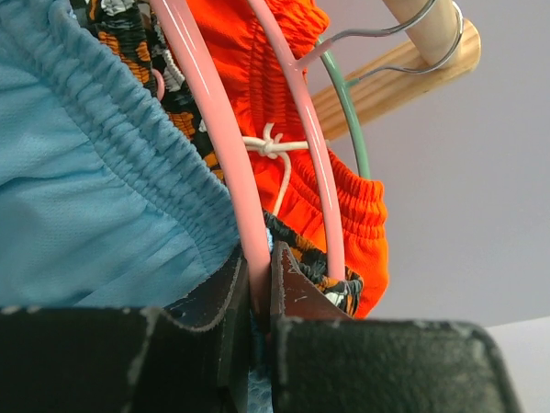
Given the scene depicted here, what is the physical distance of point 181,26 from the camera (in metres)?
0.11

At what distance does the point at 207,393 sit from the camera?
0.06m

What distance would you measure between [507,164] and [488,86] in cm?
13.0

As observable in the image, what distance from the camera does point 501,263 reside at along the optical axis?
62.7 cm

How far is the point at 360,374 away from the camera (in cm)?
3.1

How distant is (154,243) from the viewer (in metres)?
0.17

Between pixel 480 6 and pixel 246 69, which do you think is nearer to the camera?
pixel 246 69

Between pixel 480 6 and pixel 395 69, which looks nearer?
pixel 395 69

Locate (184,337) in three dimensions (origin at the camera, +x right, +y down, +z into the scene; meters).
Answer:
(-0.012, 0.017, 0.046)

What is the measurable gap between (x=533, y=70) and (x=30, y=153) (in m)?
0.48

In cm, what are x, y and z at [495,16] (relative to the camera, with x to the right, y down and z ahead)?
(22.6, -19.5, 36.1)

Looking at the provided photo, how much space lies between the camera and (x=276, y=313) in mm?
77

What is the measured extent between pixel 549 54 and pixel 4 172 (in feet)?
1.61

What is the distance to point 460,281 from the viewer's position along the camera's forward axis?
67.8cm

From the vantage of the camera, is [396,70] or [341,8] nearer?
[396,70]

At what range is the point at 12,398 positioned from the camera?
30mm

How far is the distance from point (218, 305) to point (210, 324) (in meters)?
0.02
